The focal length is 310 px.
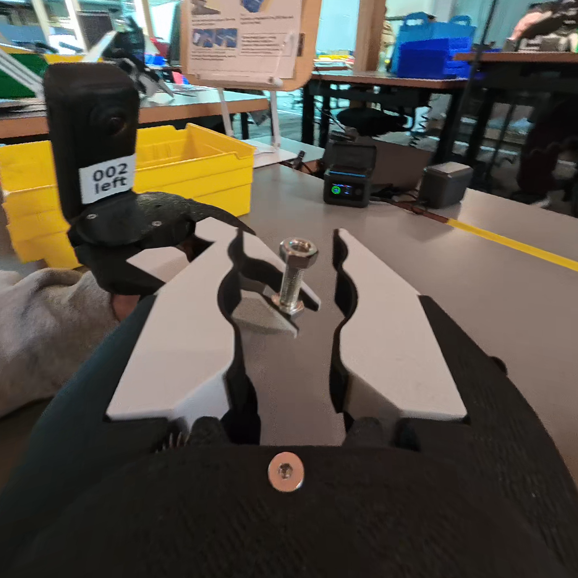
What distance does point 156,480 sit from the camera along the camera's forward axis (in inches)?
2.07

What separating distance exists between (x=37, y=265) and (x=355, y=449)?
0.437 meters

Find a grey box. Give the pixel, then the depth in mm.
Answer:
(446,181), 461 mm

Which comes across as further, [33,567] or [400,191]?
[400,191]

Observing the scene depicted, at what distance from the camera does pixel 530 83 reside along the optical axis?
3.904ft

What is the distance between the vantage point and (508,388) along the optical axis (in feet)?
0.229

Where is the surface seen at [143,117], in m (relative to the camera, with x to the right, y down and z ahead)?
(-0.328, -0.391, 0.657)

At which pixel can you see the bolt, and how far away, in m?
(291,280), 0.155 m

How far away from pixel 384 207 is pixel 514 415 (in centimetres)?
47.9

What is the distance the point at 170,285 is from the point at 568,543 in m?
0.101

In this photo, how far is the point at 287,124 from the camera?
4.114 metres

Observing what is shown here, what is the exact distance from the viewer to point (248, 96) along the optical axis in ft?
2.802

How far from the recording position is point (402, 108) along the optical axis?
2.201 m

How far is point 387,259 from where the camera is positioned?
1.246 feet

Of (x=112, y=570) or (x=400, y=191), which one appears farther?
(x=400, y=191)

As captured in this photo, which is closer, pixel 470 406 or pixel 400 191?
pixel 470 406

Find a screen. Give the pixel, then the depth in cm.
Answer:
(346, 189), 48.4 cm

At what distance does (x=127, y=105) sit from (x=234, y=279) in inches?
5.58

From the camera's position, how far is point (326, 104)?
231.7 cm

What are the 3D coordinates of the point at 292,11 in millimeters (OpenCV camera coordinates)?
(6, -535, 538)
